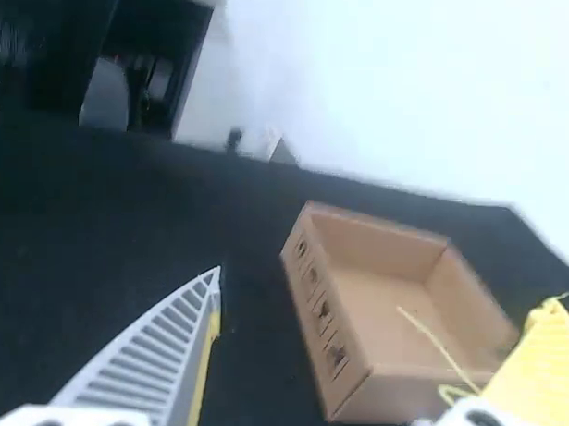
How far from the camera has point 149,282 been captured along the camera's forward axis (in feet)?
0.98

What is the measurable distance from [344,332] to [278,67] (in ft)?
5.06

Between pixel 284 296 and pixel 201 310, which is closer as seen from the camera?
pixel 201 310

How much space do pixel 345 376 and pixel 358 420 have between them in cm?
3.5

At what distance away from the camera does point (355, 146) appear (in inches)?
47.43

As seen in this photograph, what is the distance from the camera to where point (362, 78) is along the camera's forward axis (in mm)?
1215

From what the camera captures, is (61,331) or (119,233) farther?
(119,233)

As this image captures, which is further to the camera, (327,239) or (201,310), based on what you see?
(327,239)

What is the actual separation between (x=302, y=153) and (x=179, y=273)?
3.821 feet

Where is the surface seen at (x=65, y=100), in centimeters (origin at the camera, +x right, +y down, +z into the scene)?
(-25.2, -13.0, 47.8)

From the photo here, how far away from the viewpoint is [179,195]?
0.40 meters

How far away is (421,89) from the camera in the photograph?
1018mm

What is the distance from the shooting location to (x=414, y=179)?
3.288 feet

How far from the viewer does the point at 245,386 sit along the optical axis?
0.26m

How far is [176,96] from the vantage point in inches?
70.18

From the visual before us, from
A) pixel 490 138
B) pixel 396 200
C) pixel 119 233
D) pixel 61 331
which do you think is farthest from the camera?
pixel 490 138

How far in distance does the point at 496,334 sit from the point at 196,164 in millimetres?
327

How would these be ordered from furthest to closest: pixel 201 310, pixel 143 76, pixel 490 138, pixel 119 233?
pixel 143 76, pixel 490 138, pixel 119 233, pixel 201 310

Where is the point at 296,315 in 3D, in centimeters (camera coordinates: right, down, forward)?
(0.9, 8.1, 33.1)

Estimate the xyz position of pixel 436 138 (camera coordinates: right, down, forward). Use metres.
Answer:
(0.344, -0.170, 0.964)

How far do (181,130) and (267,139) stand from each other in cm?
44.1

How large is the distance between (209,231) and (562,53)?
0.72 metres

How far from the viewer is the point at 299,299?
337 mm
